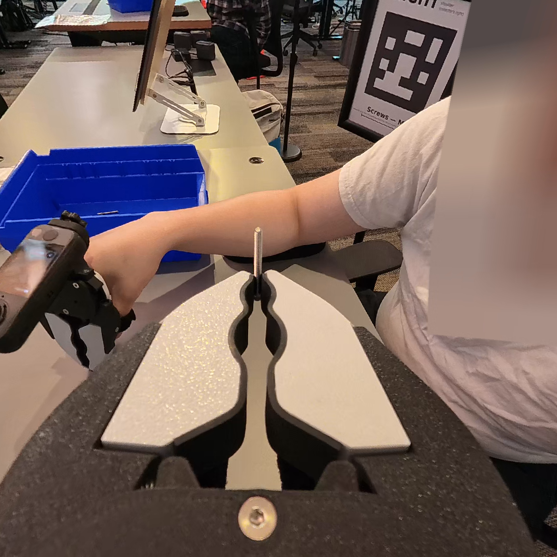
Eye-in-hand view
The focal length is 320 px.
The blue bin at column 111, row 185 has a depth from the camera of 59 cm.
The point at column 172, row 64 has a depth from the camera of 141 cm.
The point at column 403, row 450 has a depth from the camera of 6 cm.
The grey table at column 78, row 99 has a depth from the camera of 107 cm.
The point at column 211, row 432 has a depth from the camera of 6 cm.
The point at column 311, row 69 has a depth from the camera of 382 cm.
